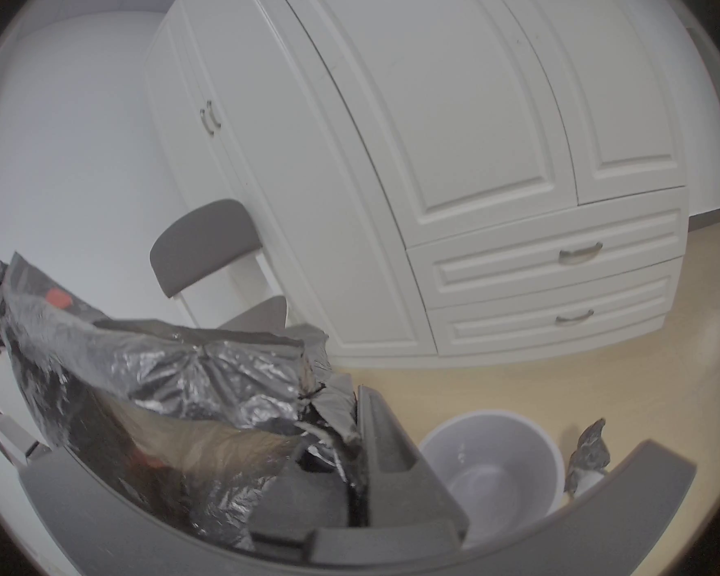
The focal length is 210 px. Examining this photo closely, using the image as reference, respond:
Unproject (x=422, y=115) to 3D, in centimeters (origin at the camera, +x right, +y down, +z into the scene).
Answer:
(12.4, -33.2, 32.8)

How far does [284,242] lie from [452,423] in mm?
624

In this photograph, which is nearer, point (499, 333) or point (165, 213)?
point (499, 333)

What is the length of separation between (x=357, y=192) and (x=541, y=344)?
2.134ft

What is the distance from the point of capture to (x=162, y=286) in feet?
1.75

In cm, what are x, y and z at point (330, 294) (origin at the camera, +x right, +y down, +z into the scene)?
(-9.3, 2.0, 66.9)

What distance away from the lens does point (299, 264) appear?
65.0 centimetres

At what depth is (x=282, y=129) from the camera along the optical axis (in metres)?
0.43

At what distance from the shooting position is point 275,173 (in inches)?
19.87

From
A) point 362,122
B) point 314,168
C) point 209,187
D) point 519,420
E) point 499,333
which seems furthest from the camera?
point 209,187

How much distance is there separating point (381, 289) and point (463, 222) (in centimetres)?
27.5

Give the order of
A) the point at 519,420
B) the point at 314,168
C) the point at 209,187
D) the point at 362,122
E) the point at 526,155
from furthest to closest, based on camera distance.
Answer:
the point at 209,187 > the point at 314,168 > the point at 362,122 > the point at 526,155 > the point at 519,420

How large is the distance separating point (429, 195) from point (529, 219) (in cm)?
22.0

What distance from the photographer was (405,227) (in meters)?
0.47

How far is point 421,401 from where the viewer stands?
1.993 ft

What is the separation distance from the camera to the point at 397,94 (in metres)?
0.32

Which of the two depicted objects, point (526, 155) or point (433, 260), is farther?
point (433, 260)

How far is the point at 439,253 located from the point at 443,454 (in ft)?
1.37

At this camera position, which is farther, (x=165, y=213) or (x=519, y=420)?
(x=165, y=213)

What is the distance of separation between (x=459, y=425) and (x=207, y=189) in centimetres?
100.2

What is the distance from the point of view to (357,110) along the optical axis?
1.178ft

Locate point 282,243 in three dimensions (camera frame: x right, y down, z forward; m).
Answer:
(-0.240, -0.138, 0.628)

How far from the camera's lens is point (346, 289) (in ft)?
2.08
